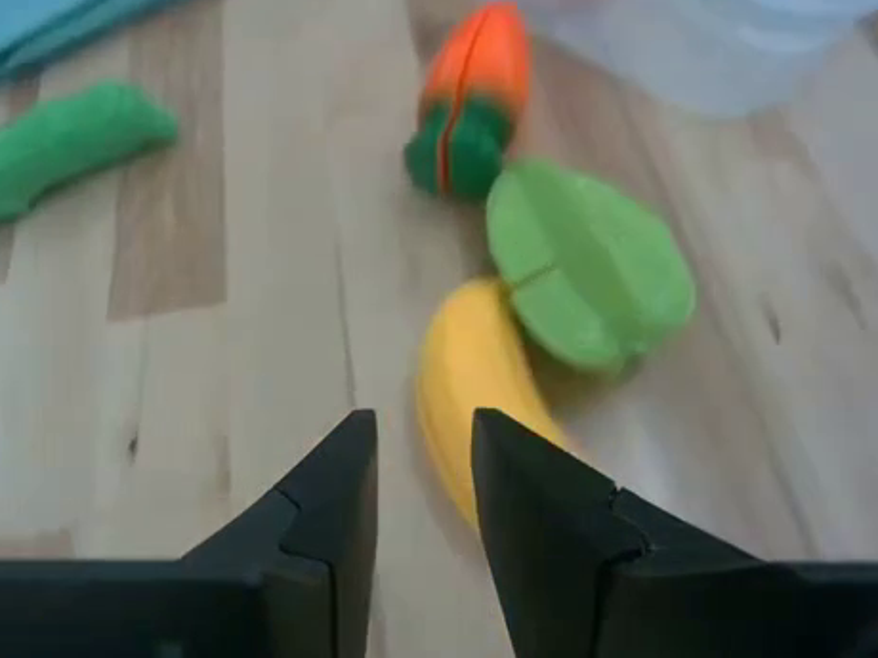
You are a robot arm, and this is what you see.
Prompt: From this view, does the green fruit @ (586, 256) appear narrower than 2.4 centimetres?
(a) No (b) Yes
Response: a

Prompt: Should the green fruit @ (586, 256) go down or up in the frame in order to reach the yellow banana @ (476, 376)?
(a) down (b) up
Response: a

